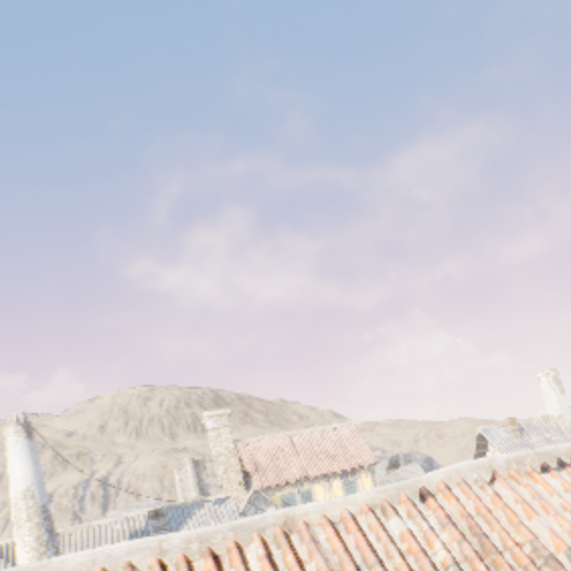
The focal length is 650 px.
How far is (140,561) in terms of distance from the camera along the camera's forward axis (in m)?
4.75

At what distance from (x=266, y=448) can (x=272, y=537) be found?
31343mm

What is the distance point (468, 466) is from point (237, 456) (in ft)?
102

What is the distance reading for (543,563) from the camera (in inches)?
175

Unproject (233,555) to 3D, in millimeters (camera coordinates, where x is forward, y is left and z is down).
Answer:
(4749, 398, 2065)

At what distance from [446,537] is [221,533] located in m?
1.78

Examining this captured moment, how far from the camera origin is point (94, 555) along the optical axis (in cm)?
474

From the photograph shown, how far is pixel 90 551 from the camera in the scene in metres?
4.75

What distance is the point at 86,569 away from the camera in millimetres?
4674

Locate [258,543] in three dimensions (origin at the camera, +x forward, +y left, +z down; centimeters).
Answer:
(484, 22, 201)

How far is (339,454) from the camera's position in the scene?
1381 inches

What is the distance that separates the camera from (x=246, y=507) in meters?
32.3

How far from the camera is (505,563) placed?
4424mm

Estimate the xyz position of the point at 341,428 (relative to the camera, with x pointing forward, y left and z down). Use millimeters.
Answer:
(37219, -3237, 8591)

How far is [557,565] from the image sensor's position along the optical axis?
4352mm

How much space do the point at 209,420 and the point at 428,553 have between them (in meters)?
32.3
